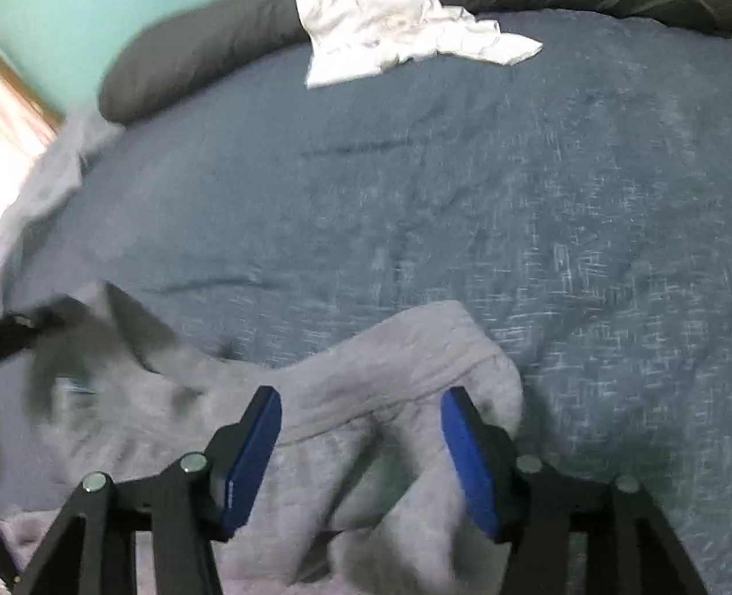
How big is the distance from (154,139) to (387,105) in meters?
0.56

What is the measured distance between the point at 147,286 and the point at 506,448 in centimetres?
40.7

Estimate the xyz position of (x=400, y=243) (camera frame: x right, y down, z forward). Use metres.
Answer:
(0.027, -0.041, 0.268)

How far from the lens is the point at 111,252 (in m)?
0.43

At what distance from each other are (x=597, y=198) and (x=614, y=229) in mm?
35

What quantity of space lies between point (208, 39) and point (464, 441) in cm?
88.7

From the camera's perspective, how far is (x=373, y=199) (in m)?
0.30

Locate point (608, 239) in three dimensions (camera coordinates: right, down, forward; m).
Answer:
(0.168, -0.041, 0.200)

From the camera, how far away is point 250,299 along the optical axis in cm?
28.6

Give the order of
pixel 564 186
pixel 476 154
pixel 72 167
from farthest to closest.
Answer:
pixel 72 167
pixel 476 154
pixel 564 186

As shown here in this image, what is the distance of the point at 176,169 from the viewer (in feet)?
1.60

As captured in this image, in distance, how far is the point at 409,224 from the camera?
27.6 centimetres

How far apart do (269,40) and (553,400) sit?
0.79 meters

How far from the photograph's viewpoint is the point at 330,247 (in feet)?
0.95

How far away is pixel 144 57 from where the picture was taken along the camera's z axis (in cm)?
64.0

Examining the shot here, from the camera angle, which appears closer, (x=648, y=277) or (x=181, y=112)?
(x=648, y=277)

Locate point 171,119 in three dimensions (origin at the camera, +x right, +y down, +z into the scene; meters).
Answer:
(-0.450, -0.416, 0.654)

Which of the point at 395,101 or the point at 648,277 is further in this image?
the point at 395,101

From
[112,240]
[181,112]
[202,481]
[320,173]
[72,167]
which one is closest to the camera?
[202,481]

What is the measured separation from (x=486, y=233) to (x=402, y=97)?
0.24m

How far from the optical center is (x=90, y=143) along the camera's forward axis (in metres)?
0.81

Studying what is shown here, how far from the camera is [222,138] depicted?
0.48 metres

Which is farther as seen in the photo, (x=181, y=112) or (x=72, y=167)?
(x=72, y=167)
